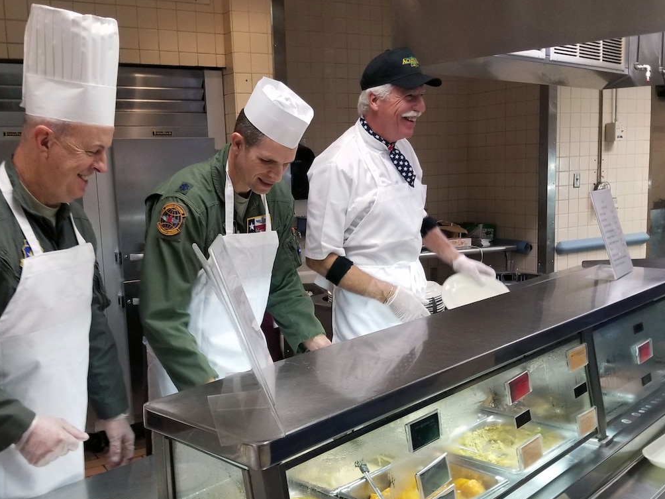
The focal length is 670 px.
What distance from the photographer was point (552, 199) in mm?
5321

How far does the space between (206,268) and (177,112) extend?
11.1 ft

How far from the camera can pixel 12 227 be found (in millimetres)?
1602

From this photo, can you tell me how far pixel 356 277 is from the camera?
251 centimetres

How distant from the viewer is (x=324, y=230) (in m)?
2.56

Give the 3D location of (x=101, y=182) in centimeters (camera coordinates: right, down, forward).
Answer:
(-135, -39, 393)

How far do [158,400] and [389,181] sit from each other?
1.65 meters

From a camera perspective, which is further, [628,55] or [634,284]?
[628,55]

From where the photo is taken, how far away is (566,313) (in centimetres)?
177

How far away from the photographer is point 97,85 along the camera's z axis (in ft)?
5.70

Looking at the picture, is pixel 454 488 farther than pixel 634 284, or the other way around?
pixel 634 284

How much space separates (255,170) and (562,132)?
153 inches

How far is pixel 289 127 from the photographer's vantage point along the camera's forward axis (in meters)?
2.08

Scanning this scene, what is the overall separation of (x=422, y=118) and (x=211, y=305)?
414 centimetres

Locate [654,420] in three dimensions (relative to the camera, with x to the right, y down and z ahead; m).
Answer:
(0.89, 0.47, 1.87)

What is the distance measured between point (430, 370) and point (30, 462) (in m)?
0.90

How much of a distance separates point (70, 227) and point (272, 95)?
0.71 m

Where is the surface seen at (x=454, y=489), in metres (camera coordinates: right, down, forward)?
(0.25, 0.49, 1.37)

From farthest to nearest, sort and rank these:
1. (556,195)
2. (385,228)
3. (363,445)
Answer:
1. (556,195)
2. (385,228)
3. (363,445)

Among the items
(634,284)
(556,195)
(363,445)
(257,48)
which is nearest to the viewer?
(363,445)

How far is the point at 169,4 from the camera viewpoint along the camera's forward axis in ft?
13.3

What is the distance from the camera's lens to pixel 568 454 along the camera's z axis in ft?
5.37
